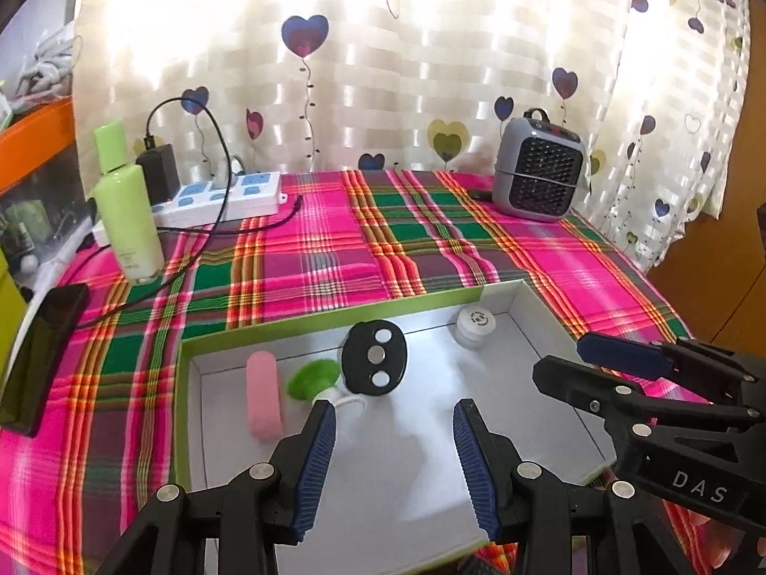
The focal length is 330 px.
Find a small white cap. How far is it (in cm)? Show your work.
Location: (474, 324)
Edge pixels: (459, 343), (485, 309)
Size in pixels = √((485 - 459)² + (343 - 309)²) = 43 px
Physical size ≈ 3.1 cm
Depth = focal length × physical size / size in pixels = 330 × 3.1 / 43 = 23.8 cm
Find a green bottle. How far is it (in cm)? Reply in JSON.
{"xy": [148, 255], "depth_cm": 22.6}
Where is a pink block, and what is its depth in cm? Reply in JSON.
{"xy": [262, 379], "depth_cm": 16.5}
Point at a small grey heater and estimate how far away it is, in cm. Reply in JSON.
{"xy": [539, 171], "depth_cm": 33.6}
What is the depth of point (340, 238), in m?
0.307
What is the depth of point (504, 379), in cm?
21.2
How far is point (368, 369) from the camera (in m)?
0.189
